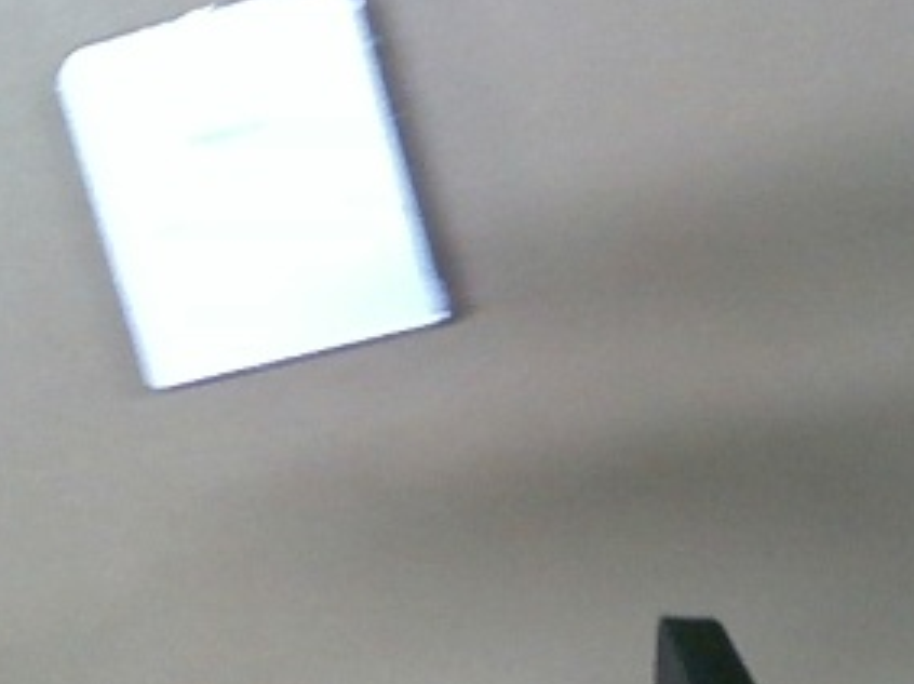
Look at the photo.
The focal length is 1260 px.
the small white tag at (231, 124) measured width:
8 cm
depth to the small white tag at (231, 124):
31 cm
